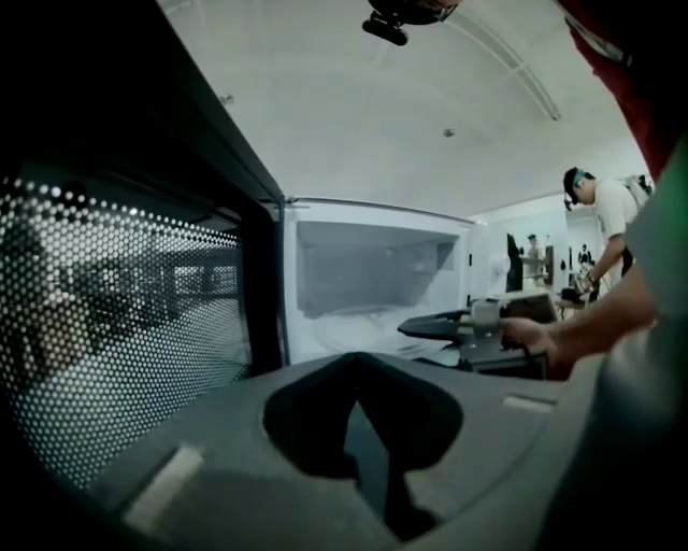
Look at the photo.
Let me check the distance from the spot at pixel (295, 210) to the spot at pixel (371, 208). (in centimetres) About 10.3 cm
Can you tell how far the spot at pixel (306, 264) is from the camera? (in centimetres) About 46.5 cm
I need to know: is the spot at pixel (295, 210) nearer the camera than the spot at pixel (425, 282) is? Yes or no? Yes
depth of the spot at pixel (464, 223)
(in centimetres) About 25.9 cm
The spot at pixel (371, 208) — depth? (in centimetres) About 21.7 cm
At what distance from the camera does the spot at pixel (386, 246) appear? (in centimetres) About 50.6 cm
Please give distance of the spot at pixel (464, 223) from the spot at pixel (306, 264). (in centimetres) About 40.3 cm
